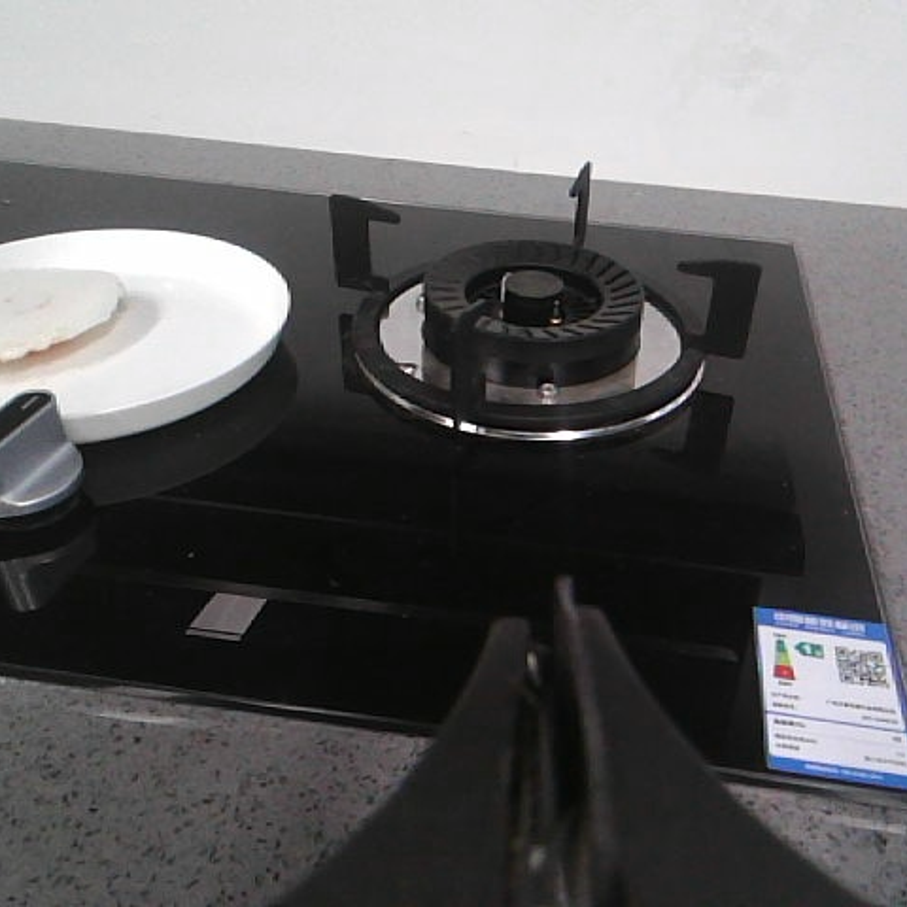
**Question:** For a two-finger grasp, how wide is the label sticker at x=838, y=722?
**Answer:** 4.6 centimeters

**Question:** how far away is the label sticker at x=838, y=722 from the camera in this shot
**Answer:** 29.3 centimeters

